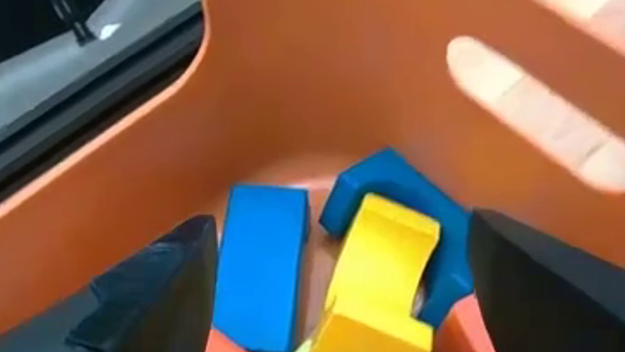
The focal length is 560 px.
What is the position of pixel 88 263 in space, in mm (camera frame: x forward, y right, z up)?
(198, -81, -32)

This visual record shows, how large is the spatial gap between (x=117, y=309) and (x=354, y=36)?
13.3 centimetres

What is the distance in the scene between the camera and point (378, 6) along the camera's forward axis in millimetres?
167

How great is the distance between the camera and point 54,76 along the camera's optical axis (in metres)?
1.30

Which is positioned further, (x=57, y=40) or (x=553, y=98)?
(x=57, y=40)

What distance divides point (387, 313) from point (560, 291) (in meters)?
0.10

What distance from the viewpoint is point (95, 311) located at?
0.07 m

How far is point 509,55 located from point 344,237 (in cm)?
8.8

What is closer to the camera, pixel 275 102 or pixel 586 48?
pixel 586 48

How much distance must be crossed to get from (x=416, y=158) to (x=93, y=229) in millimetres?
118

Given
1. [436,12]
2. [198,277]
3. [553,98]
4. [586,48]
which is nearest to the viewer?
[198,277]

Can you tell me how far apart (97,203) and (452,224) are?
12.4 centimetres

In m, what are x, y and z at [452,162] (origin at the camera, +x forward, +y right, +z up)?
(0.193, 0.048, 0.005)

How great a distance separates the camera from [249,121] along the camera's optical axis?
20.8 centimetres

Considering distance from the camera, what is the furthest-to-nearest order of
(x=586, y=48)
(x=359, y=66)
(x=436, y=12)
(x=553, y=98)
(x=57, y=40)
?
(x=57, y=40) → (x=553, y=98) → (x=359, y=66) → (x=436, y=12) → (x=586, y=48)

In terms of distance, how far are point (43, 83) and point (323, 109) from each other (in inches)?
50.30

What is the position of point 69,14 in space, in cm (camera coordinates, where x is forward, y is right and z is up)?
(130.8, -59.3, 39.3)

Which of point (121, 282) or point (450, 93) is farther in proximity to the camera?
point (450, 93)

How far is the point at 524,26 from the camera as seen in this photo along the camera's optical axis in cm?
13.9

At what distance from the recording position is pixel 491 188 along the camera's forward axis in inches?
7.30

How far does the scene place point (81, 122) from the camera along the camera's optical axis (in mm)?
249

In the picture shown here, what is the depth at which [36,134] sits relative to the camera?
245 millimetres

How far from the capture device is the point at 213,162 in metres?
0.21
